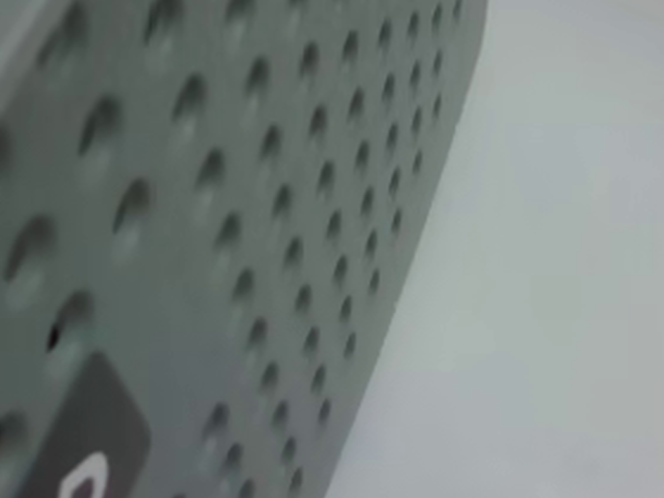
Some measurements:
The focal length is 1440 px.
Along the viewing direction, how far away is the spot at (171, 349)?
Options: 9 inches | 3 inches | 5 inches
5 inches
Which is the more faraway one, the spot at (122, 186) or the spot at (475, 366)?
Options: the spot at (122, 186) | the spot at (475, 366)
the spot at (475, 366)
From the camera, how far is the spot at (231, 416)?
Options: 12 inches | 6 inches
6 inches
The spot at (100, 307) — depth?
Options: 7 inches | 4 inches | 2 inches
4 inches
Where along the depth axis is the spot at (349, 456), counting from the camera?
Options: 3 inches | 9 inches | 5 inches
9 inches
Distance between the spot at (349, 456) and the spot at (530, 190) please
2 inches.
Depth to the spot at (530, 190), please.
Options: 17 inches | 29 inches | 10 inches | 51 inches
10 inches
